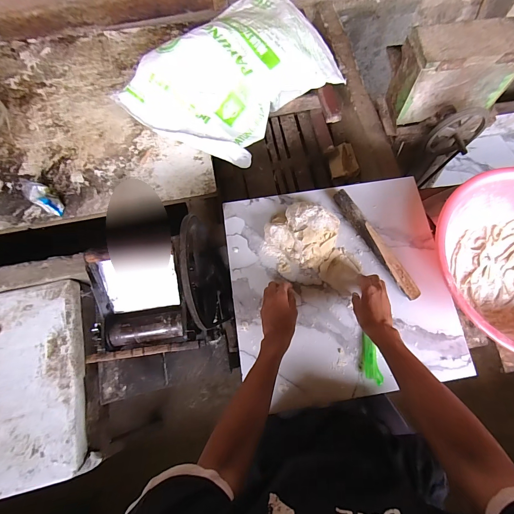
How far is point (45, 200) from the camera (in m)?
0.882
